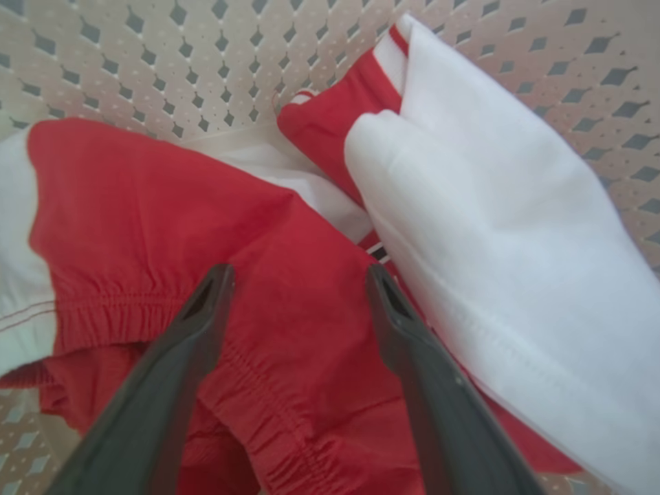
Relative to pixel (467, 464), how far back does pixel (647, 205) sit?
Approximately 7.8 centimeters.
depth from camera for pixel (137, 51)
Close to 9.9 centimeters.
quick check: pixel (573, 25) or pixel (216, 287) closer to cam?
The closer one is pixel (216, 287).
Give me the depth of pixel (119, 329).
The depth is 10.2 centimeters.
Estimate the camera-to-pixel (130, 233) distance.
That's 10.7 centimeters.
